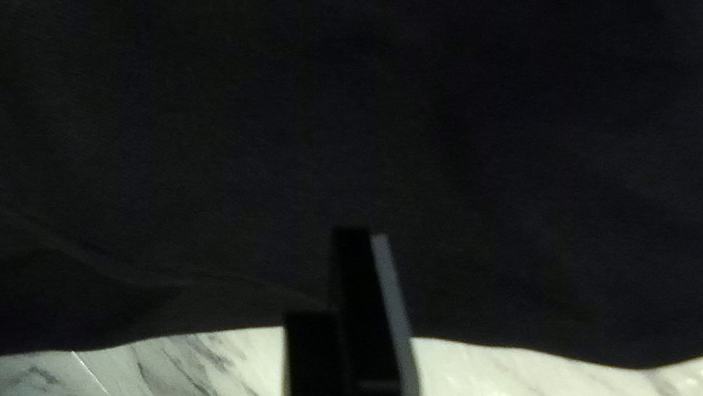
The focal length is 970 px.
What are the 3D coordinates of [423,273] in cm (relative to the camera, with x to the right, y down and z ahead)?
(1.3, 1.4, 18.2)

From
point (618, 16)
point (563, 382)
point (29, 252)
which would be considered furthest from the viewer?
point (29, 252)

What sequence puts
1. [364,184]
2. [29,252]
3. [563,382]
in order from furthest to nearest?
1. [29,252]
2. [563,382]
3. [364,184]

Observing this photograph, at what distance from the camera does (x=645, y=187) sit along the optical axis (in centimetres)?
15.8

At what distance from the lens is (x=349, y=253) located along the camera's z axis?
13.2cm

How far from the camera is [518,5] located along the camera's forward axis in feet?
0.52

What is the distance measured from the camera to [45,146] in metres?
0.20

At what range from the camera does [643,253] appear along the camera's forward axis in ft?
0.53

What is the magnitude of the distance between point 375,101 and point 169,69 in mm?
40

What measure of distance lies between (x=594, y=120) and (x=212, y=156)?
0.07 meters

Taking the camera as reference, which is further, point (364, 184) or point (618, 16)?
point (364, 184)

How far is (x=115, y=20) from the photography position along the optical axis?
0.588ft

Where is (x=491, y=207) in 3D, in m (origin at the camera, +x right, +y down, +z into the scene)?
(0.023, 0.002, 0.168)

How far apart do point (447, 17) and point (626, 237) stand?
0.04m

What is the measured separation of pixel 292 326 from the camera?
0.13 metres

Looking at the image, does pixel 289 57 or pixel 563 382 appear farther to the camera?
pixel 563 382

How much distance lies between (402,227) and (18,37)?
0.274 feet

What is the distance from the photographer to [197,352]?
0.887 feet

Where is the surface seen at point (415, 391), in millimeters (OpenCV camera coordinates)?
(7, 23, 115)

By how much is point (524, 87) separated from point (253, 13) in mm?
48

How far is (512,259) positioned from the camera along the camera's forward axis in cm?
17.0
